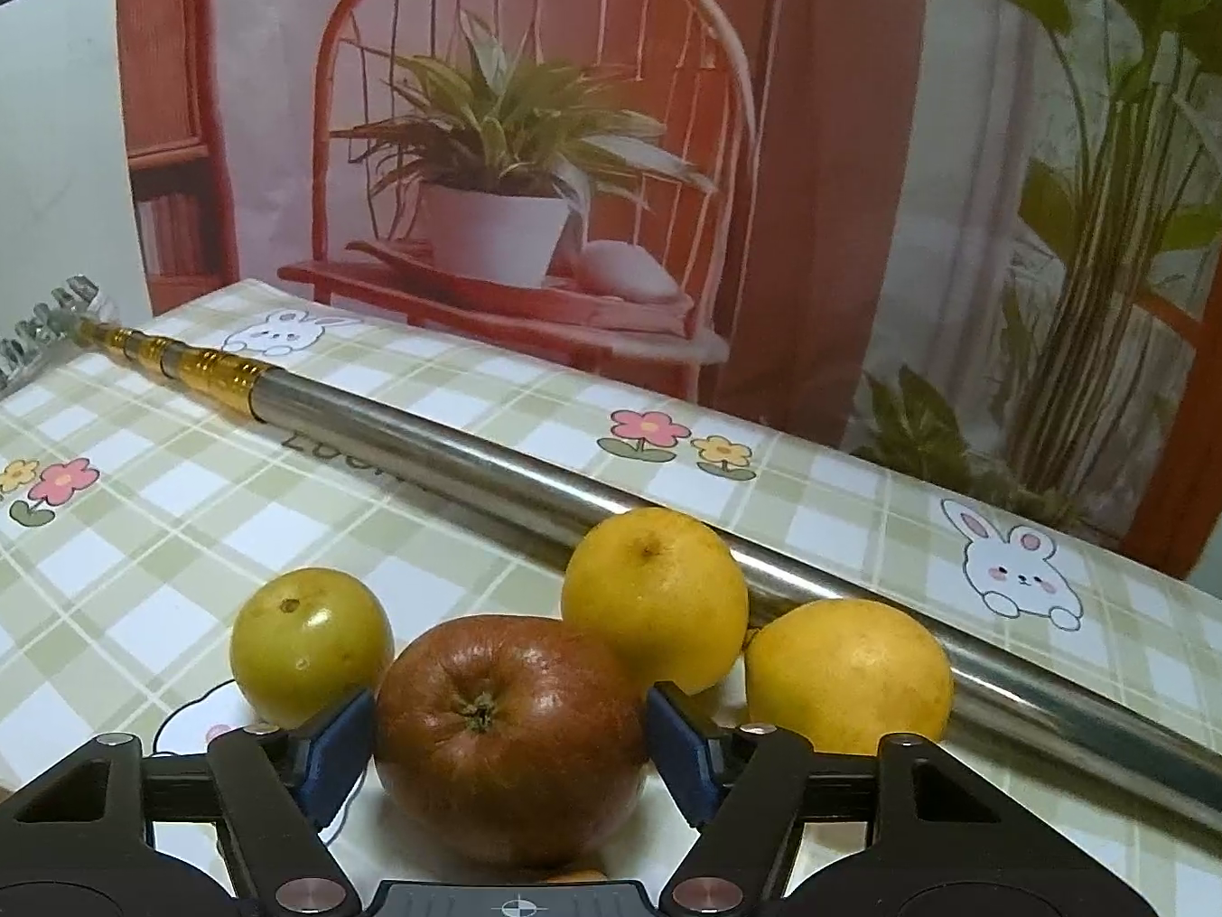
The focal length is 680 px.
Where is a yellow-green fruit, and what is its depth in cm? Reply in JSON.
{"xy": [649, 583], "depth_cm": 17.1}
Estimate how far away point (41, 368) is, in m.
0.454
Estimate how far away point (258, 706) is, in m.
0.179
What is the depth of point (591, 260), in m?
0.535
